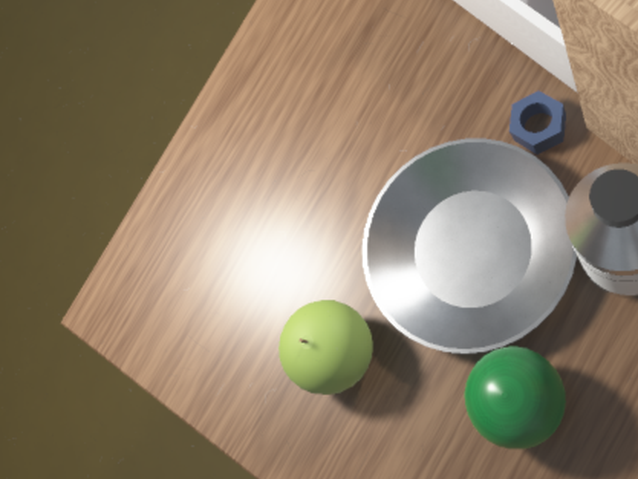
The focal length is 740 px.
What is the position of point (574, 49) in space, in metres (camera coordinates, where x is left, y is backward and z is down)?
(-0.151, -0.421, -0.112)

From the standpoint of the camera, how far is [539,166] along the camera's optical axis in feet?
1.734

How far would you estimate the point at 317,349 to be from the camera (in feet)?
1.728

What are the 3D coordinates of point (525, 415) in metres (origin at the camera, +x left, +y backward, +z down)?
(-0.130, -0.456, 0.110)

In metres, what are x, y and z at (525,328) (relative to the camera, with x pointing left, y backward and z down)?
(-0.144, -0.506, 0.062)

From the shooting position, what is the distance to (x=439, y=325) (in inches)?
21.39

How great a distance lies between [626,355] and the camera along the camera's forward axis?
49.5 cm

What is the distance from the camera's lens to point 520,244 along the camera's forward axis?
54.1cm

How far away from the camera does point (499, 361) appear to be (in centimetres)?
47.4

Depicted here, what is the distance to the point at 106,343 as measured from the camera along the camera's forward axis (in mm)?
686

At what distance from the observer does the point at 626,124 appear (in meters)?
0.460

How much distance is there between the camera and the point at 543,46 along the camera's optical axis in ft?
1.698
